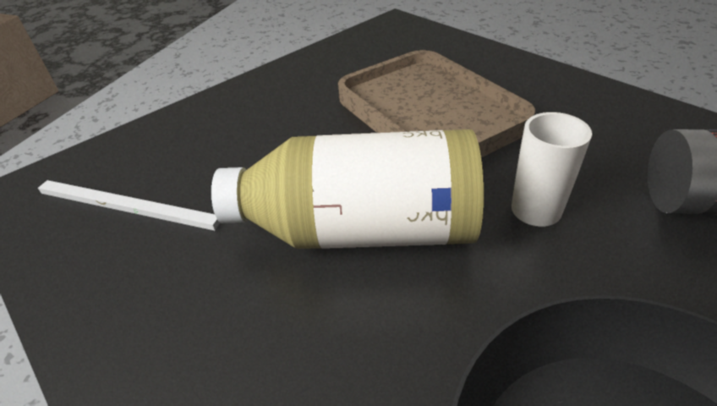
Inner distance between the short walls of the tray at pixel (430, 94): 12.4 centimetres
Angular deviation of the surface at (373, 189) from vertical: 43°
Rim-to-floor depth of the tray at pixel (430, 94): 0.9 centimetres
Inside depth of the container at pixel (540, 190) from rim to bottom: 5.4 centimetres
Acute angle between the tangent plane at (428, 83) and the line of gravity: 90°
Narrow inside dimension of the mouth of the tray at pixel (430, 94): 8.7 centimetres
